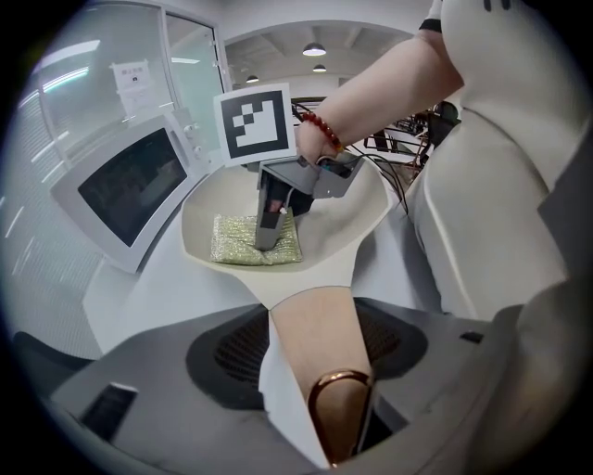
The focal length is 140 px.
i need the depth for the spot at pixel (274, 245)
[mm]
Around 201 mm

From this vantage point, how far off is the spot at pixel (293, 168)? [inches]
Around 4.6 in

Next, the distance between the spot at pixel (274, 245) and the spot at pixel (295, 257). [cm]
Around 3.5 cm

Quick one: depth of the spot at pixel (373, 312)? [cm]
Around 7.9 cm

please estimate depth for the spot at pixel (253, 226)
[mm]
Around 197 mm

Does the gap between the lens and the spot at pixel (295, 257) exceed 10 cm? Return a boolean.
True

